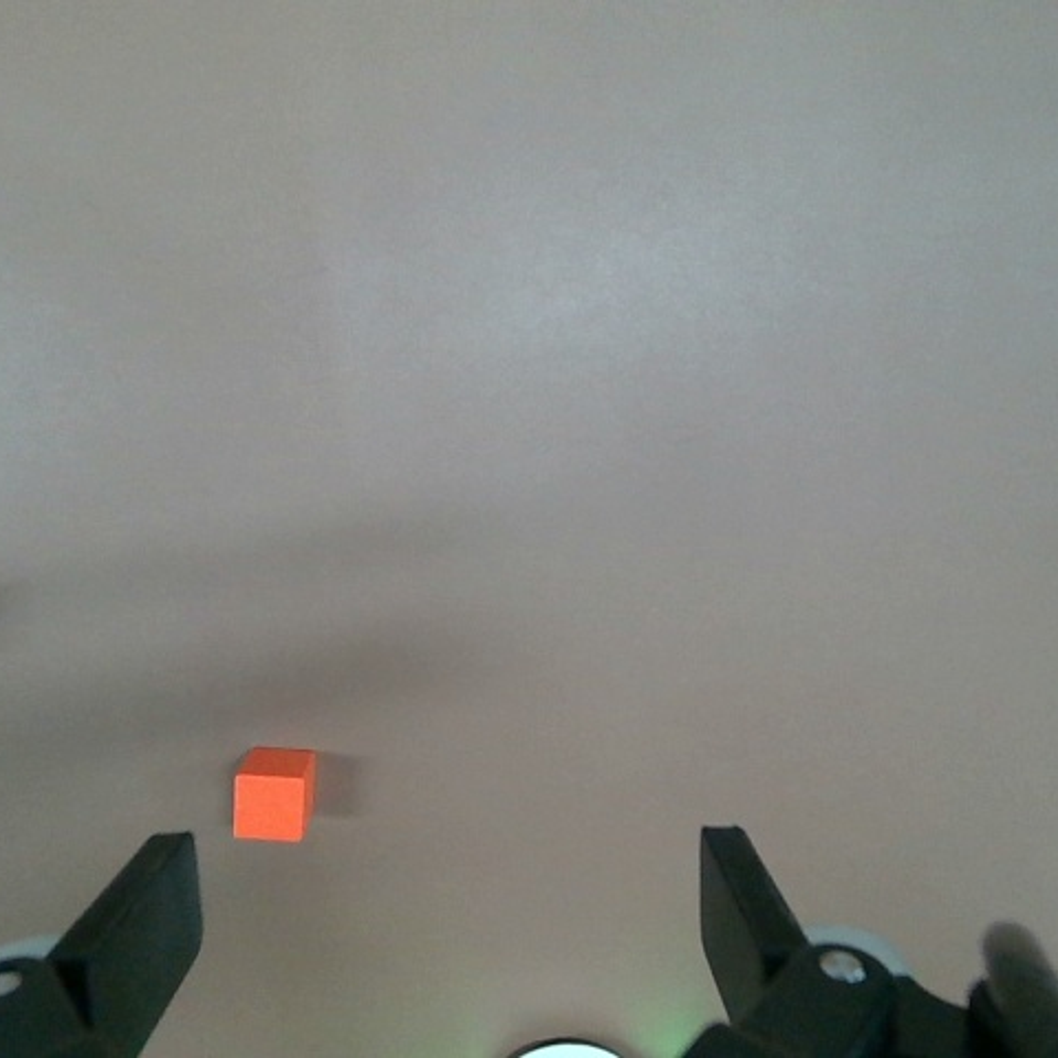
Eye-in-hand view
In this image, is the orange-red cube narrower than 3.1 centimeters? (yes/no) no
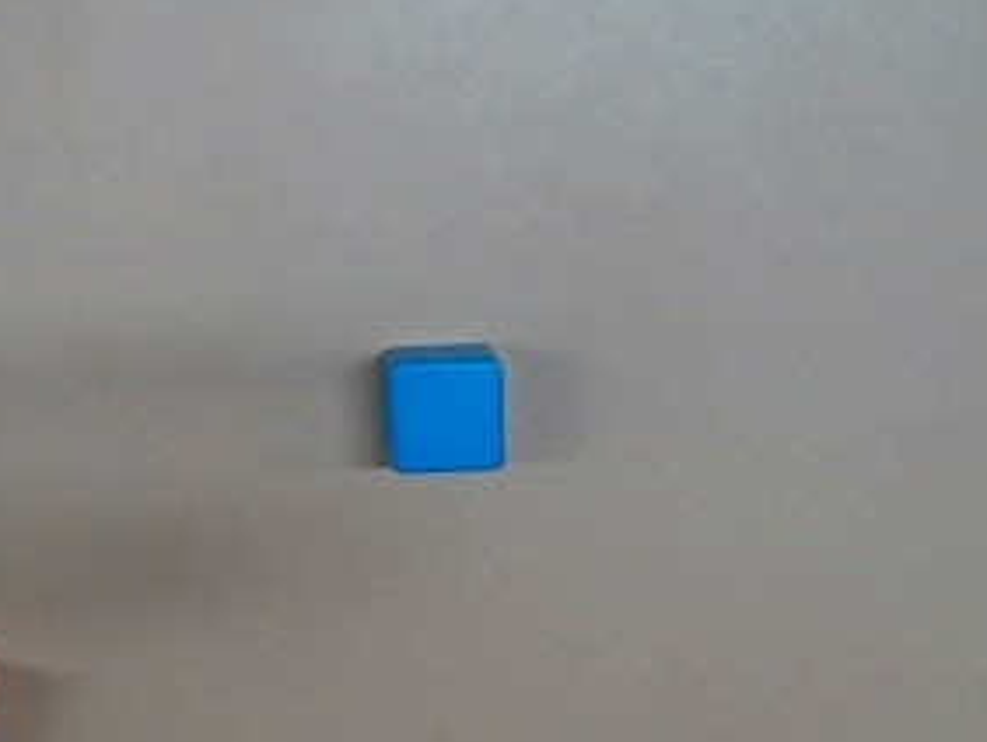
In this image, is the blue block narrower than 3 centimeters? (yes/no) no
